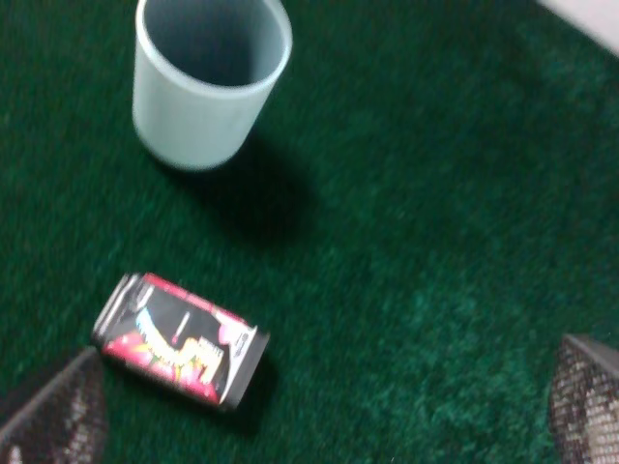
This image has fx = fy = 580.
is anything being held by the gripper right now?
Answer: no, nothing
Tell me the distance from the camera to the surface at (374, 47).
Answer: 43.4 centimeters.
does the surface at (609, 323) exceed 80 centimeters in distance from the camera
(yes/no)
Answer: no
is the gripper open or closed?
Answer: it's open
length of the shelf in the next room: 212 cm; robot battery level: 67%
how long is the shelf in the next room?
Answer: the shelf in the next room is 212 cm long.
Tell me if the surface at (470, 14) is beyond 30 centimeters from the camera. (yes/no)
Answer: yes
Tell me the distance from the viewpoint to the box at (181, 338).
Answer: Its depth is about 28.2 centimeters.
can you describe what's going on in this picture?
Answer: a small packet with shiny ends and a colorful black and pink wrapper lies on a dark green, carpet-like surface. a pale, round, open container stands near the top, and blurry, rough-textured gripper tips show in the bottom corners.
